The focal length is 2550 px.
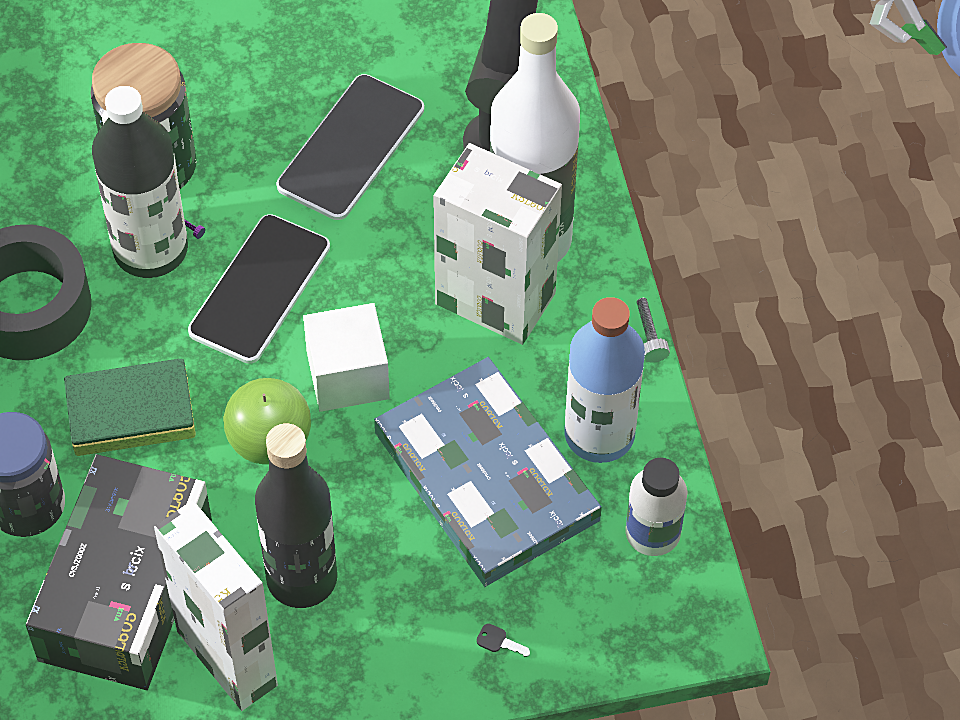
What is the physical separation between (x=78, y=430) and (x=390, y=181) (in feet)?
1.263

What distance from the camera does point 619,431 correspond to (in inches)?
85.07

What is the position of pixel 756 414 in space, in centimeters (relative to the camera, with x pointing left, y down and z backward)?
(-35.4, 7.0, -325.9)

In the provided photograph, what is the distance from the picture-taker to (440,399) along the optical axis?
2202 millimetres

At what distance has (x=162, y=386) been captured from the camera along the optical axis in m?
2.208

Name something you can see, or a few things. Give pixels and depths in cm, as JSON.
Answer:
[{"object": "key", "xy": [499, 640], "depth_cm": 210.9}]

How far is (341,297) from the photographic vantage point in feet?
7.506

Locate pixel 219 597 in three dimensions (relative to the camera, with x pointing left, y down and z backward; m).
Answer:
(0.196, 0.179, -1.921)

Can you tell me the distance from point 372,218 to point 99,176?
272 millimetres

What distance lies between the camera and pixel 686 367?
3.295 m

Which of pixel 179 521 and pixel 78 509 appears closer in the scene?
pixel 179 521

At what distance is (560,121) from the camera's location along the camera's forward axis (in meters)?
2.138

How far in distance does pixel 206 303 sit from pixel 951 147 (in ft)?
4.981

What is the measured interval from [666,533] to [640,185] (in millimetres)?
1378

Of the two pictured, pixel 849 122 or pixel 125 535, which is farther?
pixel 849 122

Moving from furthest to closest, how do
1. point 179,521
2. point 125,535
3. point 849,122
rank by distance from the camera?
point 849,122 → point 125,535 → point 179,521

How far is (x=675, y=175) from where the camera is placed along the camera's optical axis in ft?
11.331

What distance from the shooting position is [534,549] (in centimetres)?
213.6
